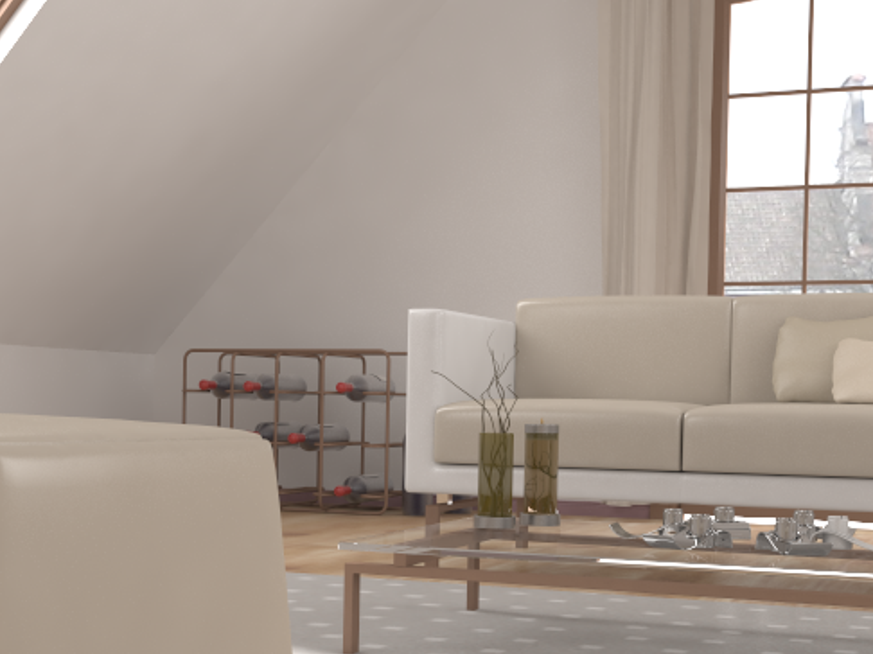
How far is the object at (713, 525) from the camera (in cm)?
277.6
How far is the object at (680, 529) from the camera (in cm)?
252.4
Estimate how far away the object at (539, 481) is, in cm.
293.6
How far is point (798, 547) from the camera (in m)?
2.430
